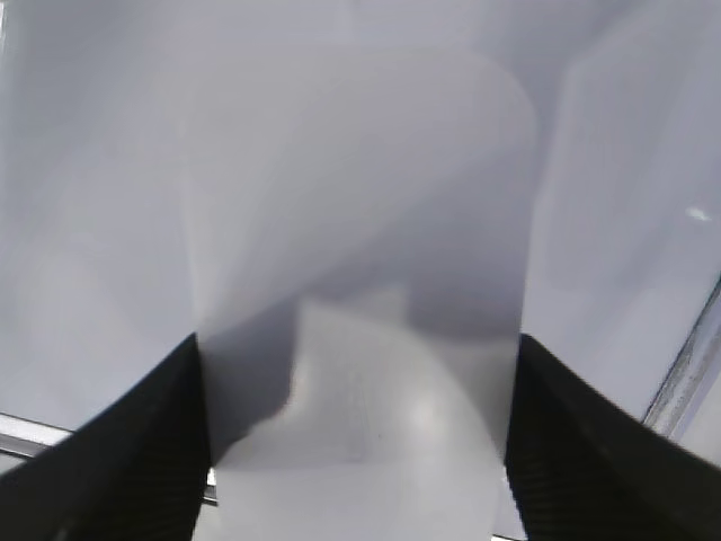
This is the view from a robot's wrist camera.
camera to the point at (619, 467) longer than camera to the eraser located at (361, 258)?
No.
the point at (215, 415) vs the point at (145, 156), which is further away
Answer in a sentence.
The point at (145, 156) is further away.
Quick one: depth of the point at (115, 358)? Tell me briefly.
Around 24.0 cm.
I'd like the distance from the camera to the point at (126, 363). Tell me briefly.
Looks like 24.1 cm.
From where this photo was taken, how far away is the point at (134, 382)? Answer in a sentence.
It's 24.4 cm away.
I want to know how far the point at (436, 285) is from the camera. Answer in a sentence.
I'd estimate 10.0 cm.
